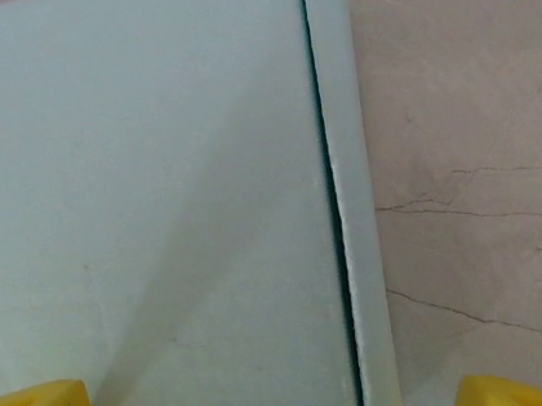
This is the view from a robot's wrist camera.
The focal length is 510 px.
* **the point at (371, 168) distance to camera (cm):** 12
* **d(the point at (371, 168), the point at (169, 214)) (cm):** 6
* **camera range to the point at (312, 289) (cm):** 8
